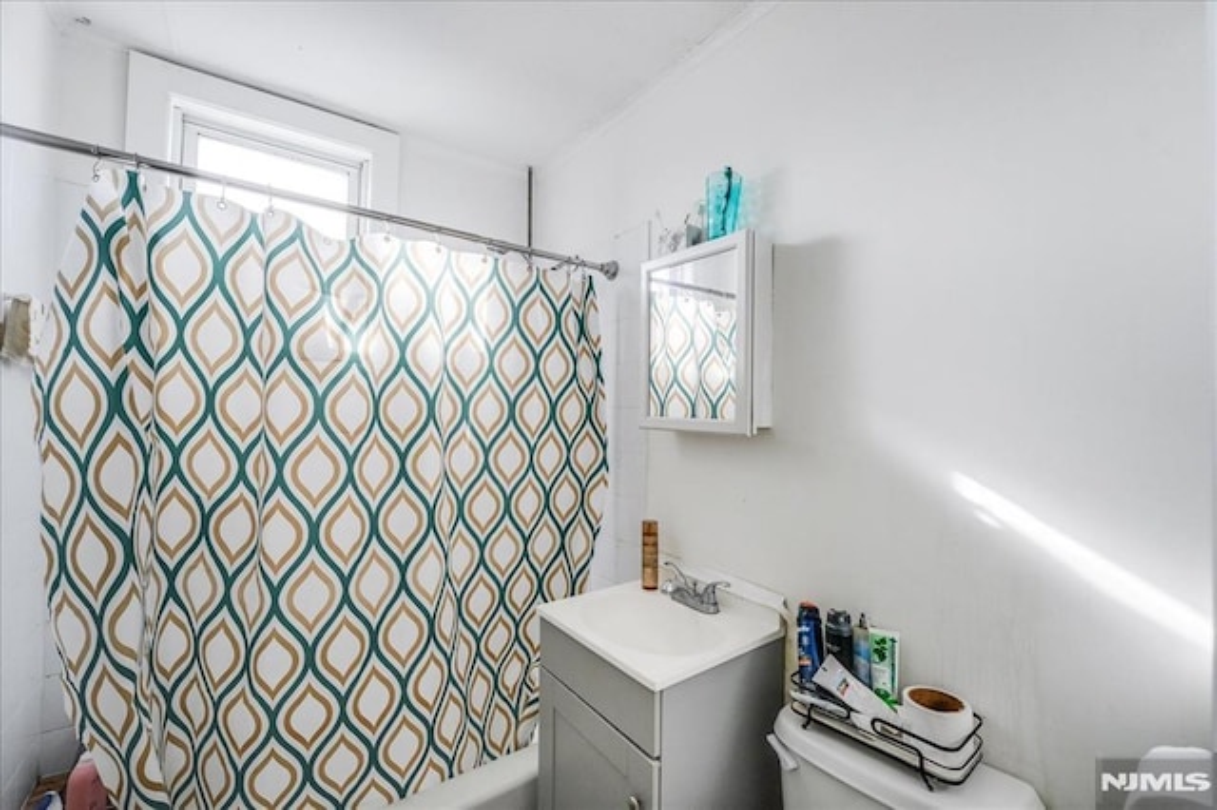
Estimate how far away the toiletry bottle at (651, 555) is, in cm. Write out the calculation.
Opposite edges: (650, 519), (649, 590)
Physical span ≈ 21.5 cm
Span in pixels = √((650 - 649)² + (590 - 519)²) = 71 px
Focal length ≈ 520 px
Distance from the camera = focal length · physical span / span in pixels = 520 · 21.5 / 71 = 157.5 cm
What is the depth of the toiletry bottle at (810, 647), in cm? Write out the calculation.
Opposite edges: (807, 601), (811, 682)
Physical span ≈ 17.3 cm
Span in pixels = √((811 - 807)² + (682 - 601)²) = 81 px
Distance from the camera = focal length · physical span / span in pixels = 520 · 17.3 / 81 = 111.1 cm
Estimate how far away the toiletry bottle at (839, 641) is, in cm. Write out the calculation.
Opposite edges: (845, 610), (846, 669)
Physical span ≈ 12.6 cm
Span in pixels = √((846 - 845)² + (669 - 610)²) = 59 px
Distance from the camera = focal length · physical span / span in pixels = 520 · 12.6 / 59 = 111.1 cm
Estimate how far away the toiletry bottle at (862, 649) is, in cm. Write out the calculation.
Opposite edges: (862, 612), (863, 683)
Physical span ≈ 14.8 cm
Span in pixels = √((863 - 862)² + (683 - 612)²) = 71 px
Distance from the camera = focal length · physical span / span in pixels = 520 · 14.8 / 71 = 108.4 cm
